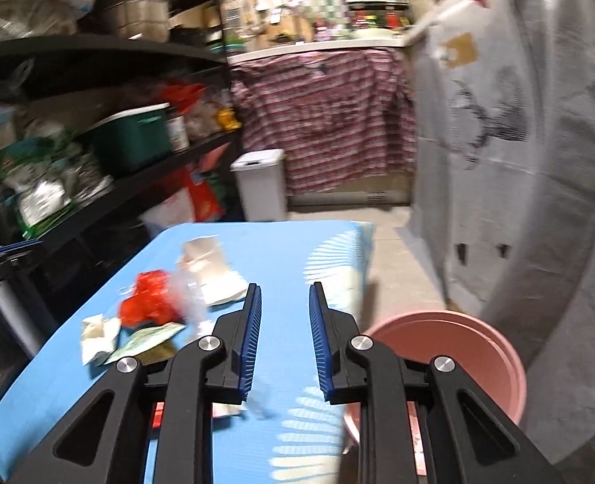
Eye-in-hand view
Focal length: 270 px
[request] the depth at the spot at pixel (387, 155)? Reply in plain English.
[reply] The range from the camera to the spot at pixel (387, 155) is 116.1 cm.
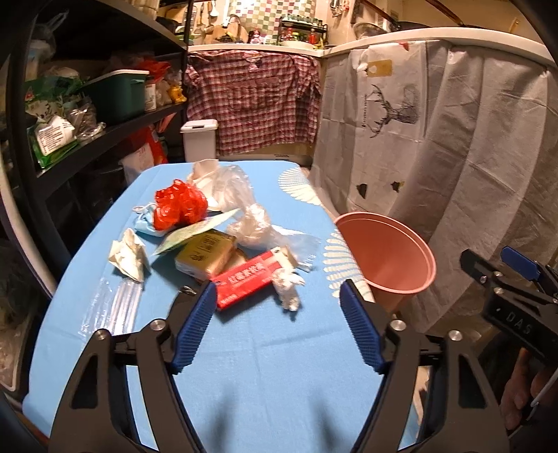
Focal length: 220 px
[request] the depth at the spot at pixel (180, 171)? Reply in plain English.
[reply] The range from the camera to the spot at pixel (180, 171) is 53.6 cm.
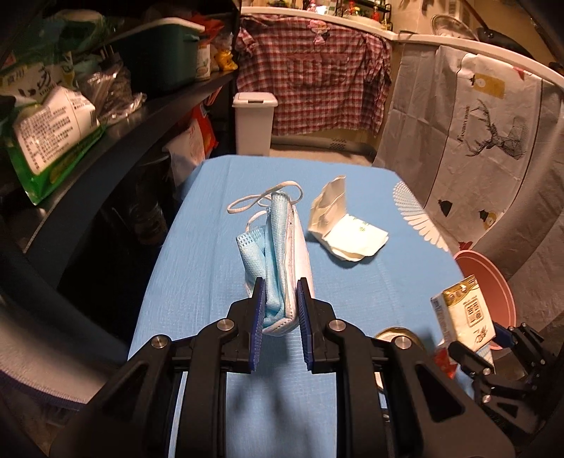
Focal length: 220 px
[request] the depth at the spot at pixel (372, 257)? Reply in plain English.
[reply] The range from the camera to the spot at pixel (372, 257) is 29.2 cm.
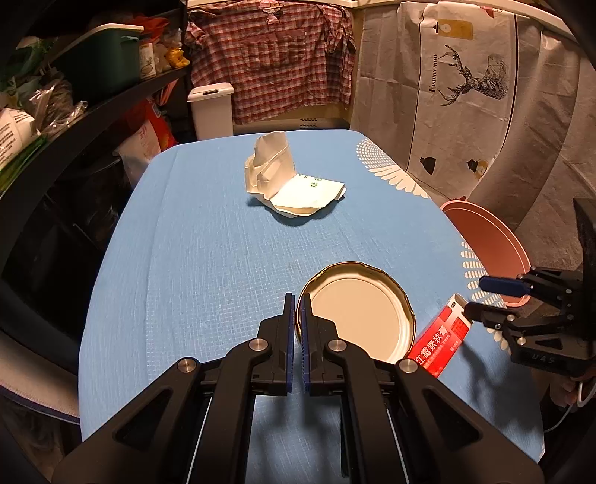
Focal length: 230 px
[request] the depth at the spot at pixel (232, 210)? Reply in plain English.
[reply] The range from the camera to the spot at pixel (232, 210) is 27.4 cm.
